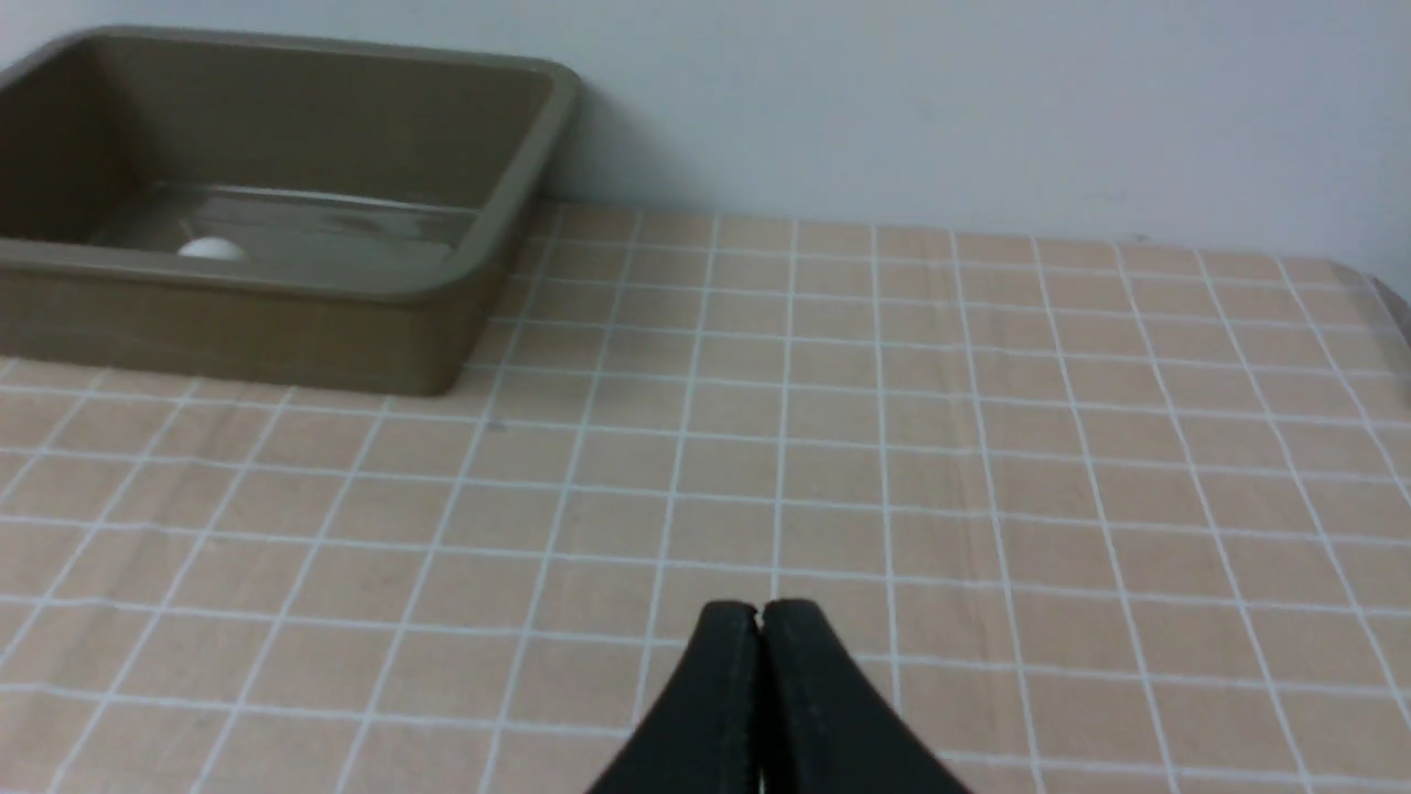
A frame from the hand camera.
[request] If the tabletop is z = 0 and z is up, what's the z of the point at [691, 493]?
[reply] 0.0 centimeters
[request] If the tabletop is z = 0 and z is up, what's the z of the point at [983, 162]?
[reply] 4.6 centimeters
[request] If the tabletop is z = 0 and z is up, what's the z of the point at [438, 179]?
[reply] 1.9 centimeters
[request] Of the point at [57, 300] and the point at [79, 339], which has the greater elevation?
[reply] the point at [57, 300]
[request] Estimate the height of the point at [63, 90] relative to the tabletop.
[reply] 7.3 centimeters
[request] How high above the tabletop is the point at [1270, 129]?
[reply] 7.9 centimeters
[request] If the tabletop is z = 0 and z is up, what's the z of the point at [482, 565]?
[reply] 0.0 centimeters
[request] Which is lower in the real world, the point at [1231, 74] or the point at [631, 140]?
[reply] the point at [631, 140]
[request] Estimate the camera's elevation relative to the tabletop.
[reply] 33.4 centimeters
